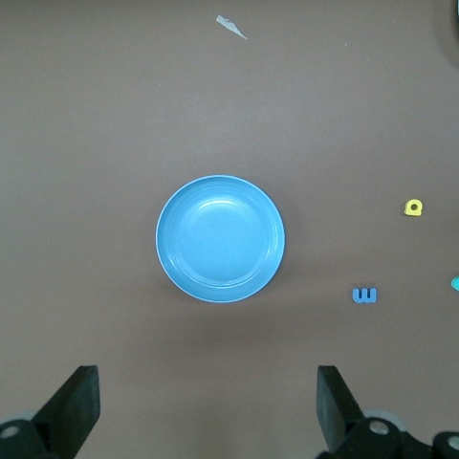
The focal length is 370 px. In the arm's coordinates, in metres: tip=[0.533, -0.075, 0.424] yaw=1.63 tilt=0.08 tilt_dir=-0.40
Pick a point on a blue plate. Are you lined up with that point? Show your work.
Blue plate: at (220, 236)
Where the gripper would land: (235, 231)
Error right in the image ≈ -0.022 m
Error up in the image ≈ -0.008 m
Image right, in the arm's axes = (cos(yaw), sin(yaw)) = (cos(1.63), sin(1.63)) = (-0.059, 0.998)
Image up, in the arm's axes = (-sin(yaw), cos(yaw)) = (-0.998, -0.059)
Move = error right * image right + error up * image up = -0.022 * (-0.059, 0.998) + (-0.008) * (-0.998, -0.059) = (0.009, -0.021) m
Goal = tip + move = (0.533, -0.075) + (0.009, -0.021) = (0.542, -0.096) m
Distance to move = sqrt(0.009^2 + (-0.021)^2) = 0.023 m
Lined up (within 0.02 m)? 0.023 >= 0.02, so no
